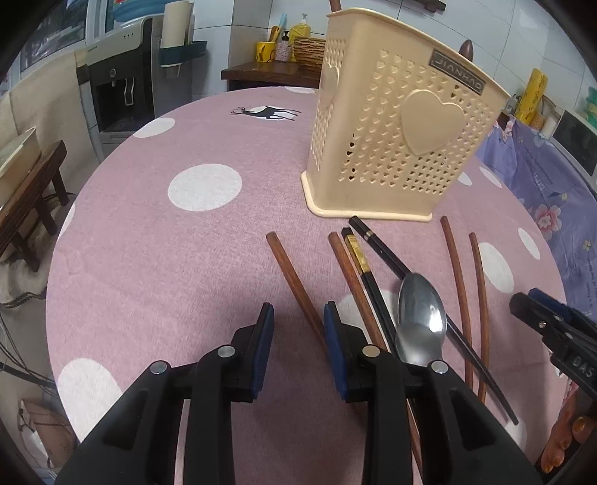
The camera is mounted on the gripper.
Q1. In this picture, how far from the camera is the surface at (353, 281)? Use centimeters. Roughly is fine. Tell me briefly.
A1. The surface at (353, 281) is at a depth of 15 cm.

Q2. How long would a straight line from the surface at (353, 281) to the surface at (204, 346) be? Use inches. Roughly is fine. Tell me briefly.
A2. The estimated distance from the surface at (204, 346) to the surface at (353, 281) is 4 in.

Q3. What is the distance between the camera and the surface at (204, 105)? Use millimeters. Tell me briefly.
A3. The camera is separated from the surface at (204, 105) by 317 mm.

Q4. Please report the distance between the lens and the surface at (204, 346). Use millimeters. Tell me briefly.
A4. The surface at (204, 346) is at a depth of 112 mm.

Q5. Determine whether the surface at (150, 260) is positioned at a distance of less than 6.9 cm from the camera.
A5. no

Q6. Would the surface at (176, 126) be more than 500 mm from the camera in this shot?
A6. no

